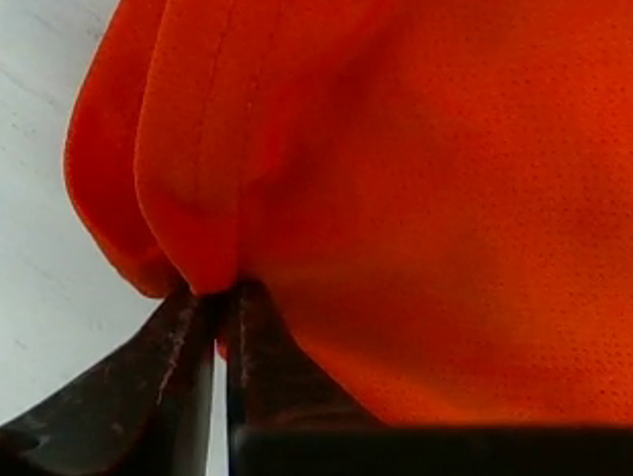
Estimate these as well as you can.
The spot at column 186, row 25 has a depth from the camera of 110 mm.
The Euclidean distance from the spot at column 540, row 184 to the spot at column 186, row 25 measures 53 mm.
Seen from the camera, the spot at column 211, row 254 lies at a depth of 131 mm.
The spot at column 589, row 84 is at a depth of 103 mm.
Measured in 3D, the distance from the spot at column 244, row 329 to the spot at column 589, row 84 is 57 mm.
